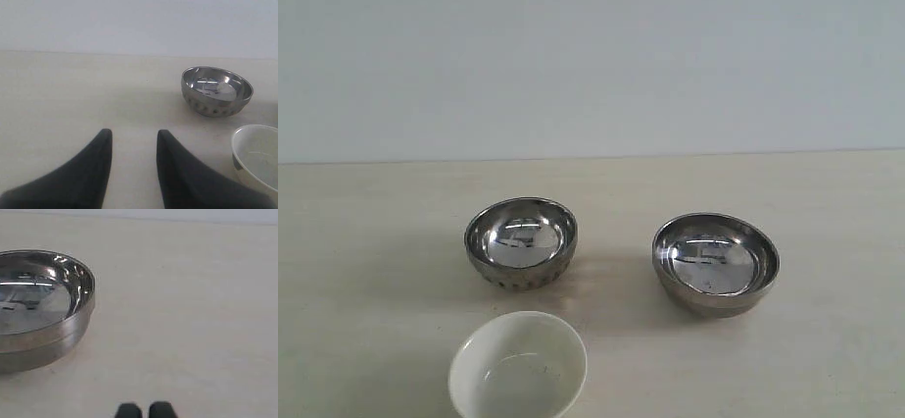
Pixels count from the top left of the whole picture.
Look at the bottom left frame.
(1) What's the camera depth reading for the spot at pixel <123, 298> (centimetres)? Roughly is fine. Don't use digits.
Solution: forty-seven centimetres
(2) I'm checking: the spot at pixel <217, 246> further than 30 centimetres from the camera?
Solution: yes
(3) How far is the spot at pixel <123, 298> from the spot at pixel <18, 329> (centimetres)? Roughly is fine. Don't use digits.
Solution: twelve centimetres
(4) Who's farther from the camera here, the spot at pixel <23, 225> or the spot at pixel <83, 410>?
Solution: the spot at pixel <23, 225>
